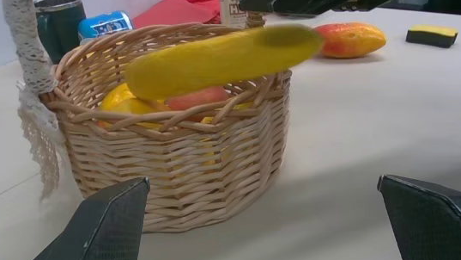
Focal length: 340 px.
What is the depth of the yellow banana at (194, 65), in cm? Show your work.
Real span ≈ 13.3 cm
Edge pixels: (125, 81), (321, 37)
Span in the image = sqrt((321 - 125)^2 + (81 - 37)^2) = 201 px
Depth = focal length * real span / span in the image = 340 * 13.3 / 201 = 22.5 cm
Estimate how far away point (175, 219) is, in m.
0.25
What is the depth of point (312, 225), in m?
0.25
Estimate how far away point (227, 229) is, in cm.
25.5
